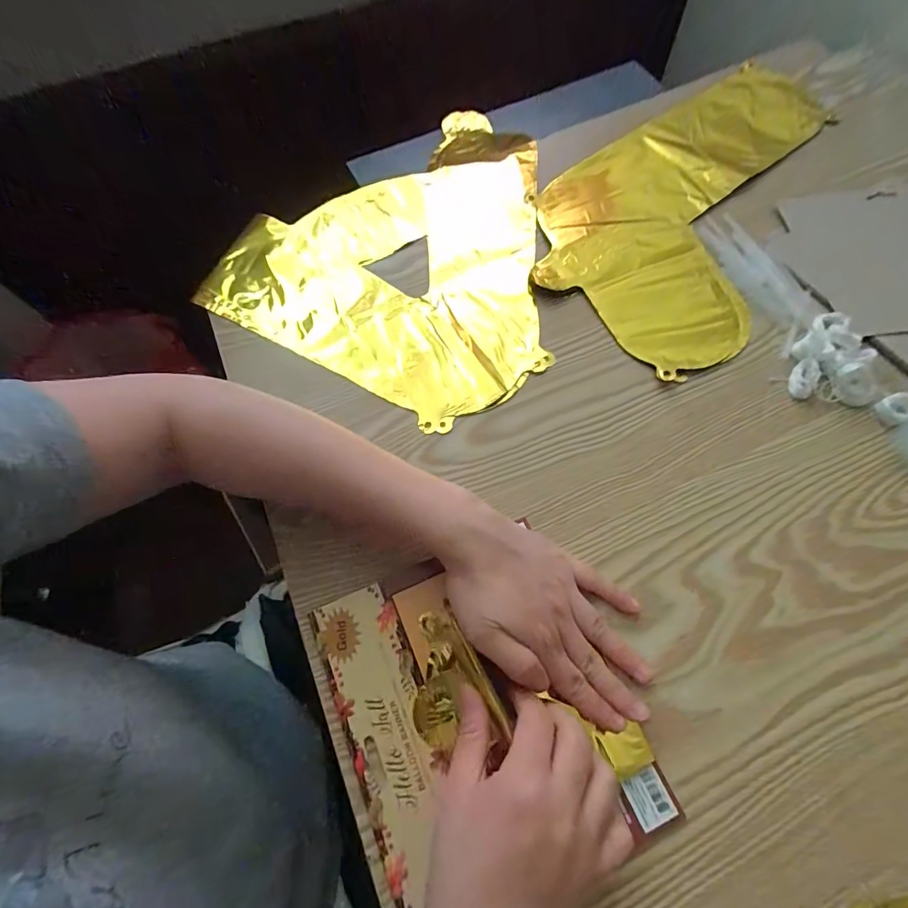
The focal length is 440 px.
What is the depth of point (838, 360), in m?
0.344
